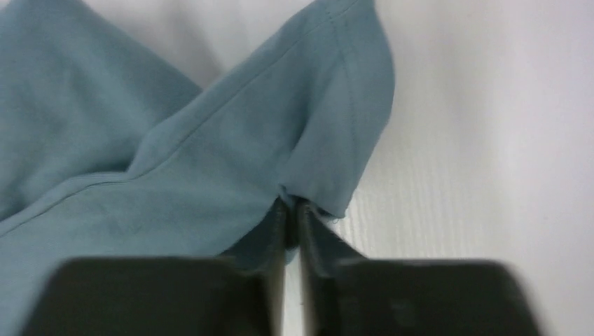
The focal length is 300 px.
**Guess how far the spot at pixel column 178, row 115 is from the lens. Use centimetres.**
14.1 centimetres

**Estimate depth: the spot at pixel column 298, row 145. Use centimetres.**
14.4 centimetres

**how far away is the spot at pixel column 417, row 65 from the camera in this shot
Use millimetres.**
154 millimetres

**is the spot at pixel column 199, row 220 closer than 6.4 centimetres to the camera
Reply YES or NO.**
NO

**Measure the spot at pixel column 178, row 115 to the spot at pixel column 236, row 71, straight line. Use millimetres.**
34 millimetres

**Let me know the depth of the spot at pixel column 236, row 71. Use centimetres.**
13.8 centimetres

